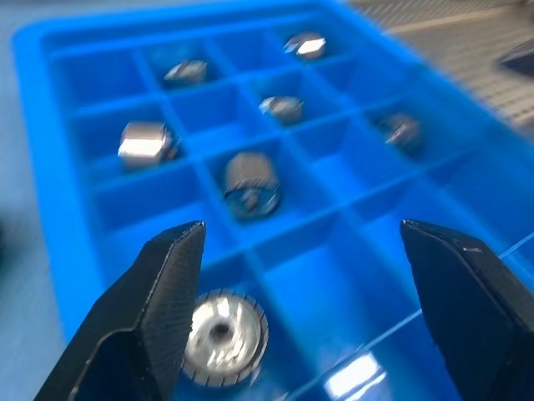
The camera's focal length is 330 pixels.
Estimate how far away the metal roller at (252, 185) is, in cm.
18.0
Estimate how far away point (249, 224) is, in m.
0.18
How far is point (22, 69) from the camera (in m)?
0.16
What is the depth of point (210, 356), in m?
0.12
